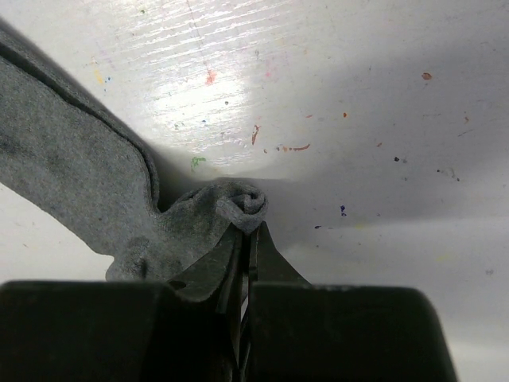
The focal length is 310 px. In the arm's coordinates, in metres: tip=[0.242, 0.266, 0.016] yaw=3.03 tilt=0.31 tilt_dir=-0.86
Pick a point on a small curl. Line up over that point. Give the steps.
Small curl: at (242, 199)
Spot straight below the gripper: (253, 218)
Offset right in the picture ~ -0.003 m
Offset up in the picture ~ 0.016 m
Picture right, in the arm's axes = (cos(yaw), sin(yaw)) = (cos(3.03), sin(3.03)) = (-0.994, 0.111)
Picture up, in the arm's axes = (-sin(yaw), cos(yaw)) = (-0.111, -0.994)
Move = offset right * picture right + offset up * picture up = -0.003 * (-0.994, 0.111) + 0.016 * (-0.111, -0.994) = (0.001, -0.016) m
Goal = tip + move = (0.242, 0.266) + (0.001, -0.016) = (0.243, 0.250) m
Length of the move = sqrt(0.001**2 + (-0.016)**2) = 0.016 m
Already lined up (within 0.02 m)? 0.016 < 0.02, so yes
